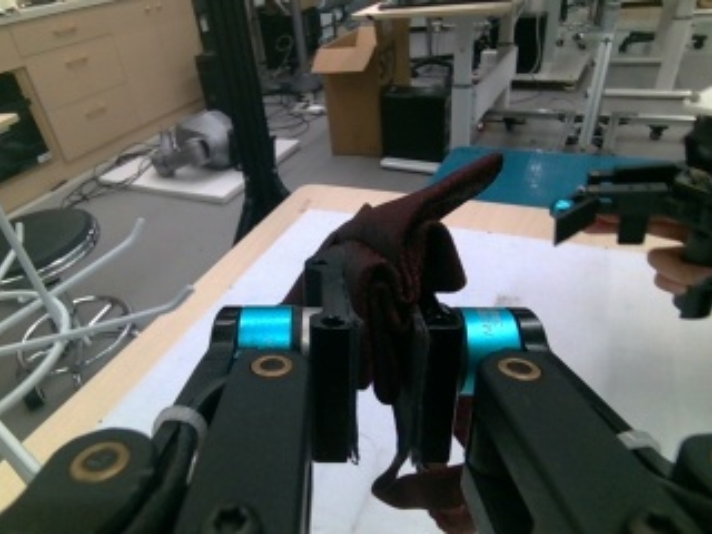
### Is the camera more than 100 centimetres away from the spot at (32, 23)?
yes

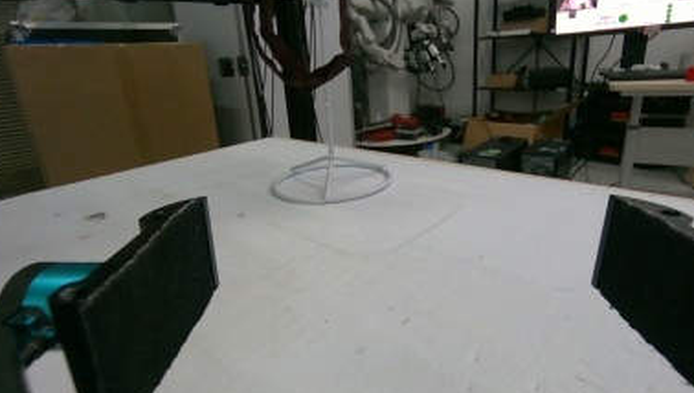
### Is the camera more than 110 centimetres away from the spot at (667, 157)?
yes

